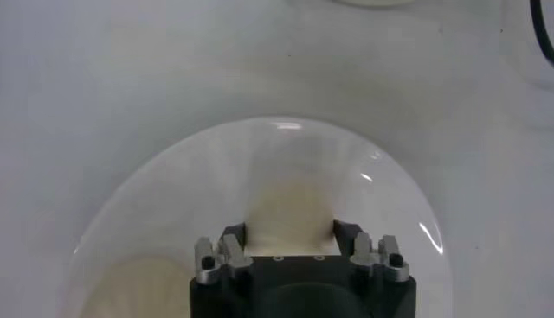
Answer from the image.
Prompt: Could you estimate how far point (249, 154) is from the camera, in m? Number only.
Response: 0.224

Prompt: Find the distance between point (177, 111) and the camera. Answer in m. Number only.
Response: 0.227

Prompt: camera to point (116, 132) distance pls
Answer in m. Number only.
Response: 0.217

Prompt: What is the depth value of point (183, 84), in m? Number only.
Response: 0.227

